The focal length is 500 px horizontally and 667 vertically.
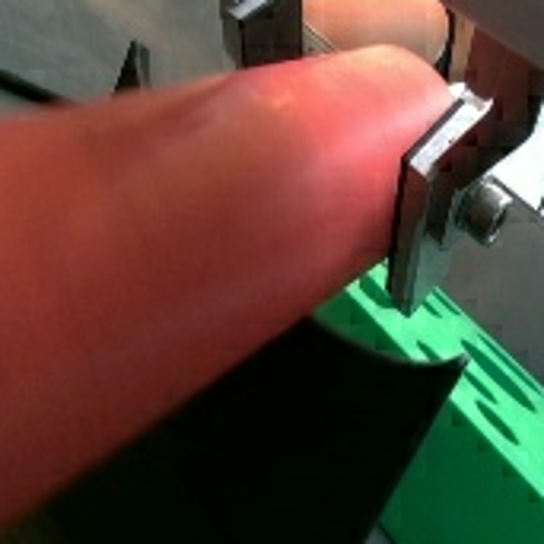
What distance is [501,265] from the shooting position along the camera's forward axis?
0.50m

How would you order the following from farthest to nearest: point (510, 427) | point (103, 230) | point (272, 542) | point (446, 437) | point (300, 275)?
point (510, 427)
point (446, 437)
point (272, 542)
point (300, 275)
point (103, 230)

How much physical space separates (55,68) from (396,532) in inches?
11.56

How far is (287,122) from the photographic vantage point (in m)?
0.10

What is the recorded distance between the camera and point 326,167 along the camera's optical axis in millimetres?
100

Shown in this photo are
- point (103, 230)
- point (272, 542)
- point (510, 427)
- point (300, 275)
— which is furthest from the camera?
point (510, 427)

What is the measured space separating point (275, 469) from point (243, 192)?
0.198ft

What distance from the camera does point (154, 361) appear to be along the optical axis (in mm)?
76

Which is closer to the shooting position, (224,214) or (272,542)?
(224,214)

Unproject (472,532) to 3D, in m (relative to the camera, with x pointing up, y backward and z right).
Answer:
(-0.073, -0.175, 0.074)

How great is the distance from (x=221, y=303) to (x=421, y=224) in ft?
0.17

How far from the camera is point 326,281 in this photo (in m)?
0.11

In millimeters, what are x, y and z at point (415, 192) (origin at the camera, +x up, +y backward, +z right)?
(13, -107, 31)

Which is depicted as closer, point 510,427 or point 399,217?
point 399,217

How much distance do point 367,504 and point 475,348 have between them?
22.3 centimetres

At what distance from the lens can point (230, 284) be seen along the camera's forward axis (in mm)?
84

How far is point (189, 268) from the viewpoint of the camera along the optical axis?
0.08 m

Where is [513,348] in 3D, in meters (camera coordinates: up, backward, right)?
(-0.057, -0.476, 0.242)

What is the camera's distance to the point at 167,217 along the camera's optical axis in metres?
0.08

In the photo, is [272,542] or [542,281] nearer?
[272,542]

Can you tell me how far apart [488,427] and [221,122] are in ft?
0.48

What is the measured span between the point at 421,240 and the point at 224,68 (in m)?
0.43

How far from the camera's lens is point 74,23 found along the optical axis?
0.35 meters
